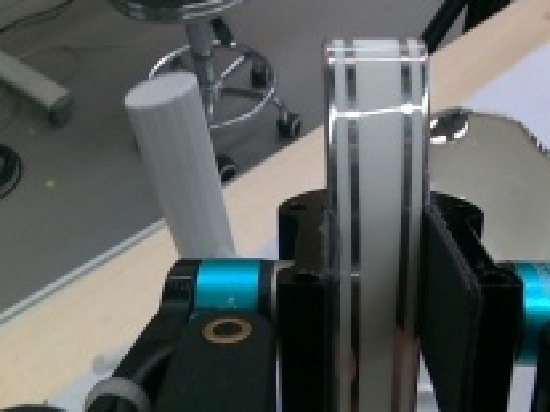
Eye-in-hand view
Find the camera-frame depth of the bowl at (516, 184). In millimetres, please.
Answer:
378
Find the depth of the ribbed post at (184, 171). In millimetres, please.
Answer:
161
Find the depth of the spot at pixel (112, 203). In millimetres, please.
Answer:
1352
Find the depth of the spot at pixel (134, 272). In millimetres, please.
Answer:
458
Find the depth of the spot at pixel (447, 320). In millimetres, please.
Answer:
78
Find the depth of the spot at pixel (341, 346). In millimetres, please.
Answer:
88
